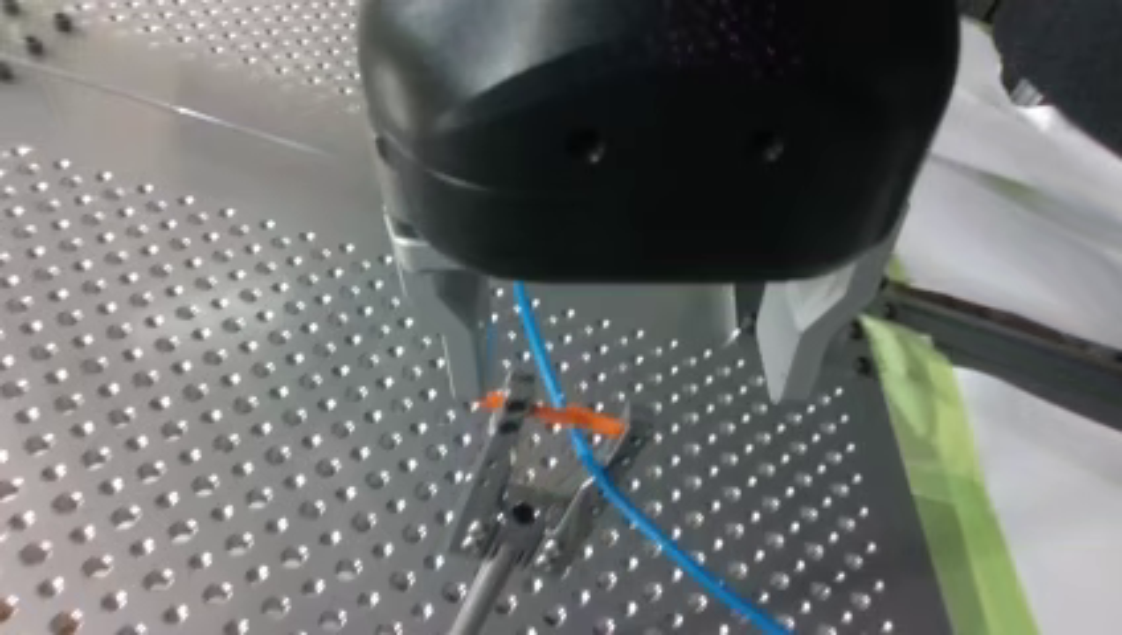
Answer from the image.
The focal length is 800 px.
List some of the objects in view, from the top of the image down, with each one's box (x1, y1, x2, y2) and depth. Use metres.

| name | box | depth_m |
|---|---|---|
| green tape | [863, 318, 1037, 635] | 0.400 |
| metal clamp | [447, 373, 654, 635] | 0.197 |

